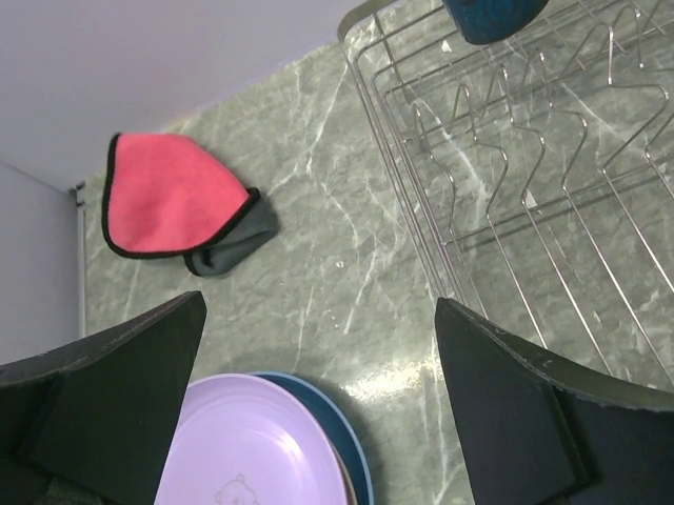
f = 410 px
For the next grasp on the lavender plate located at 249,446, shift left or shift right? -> left
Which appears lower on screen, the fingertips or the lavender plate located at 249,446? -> the lavender plate located at 249,446
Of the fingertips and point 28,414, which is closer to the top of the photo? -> the fingertips
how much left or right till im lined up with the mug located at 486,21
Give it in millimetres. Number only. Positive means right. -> 101
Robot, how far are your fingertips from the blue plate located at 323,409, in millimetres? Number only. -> 209
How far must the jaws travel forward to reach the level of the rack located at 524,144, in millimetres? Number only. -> 231
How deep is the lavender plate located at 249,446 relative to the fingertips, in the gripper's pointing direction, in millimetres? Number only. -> 8
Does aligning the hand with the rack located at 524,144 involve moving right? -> yes
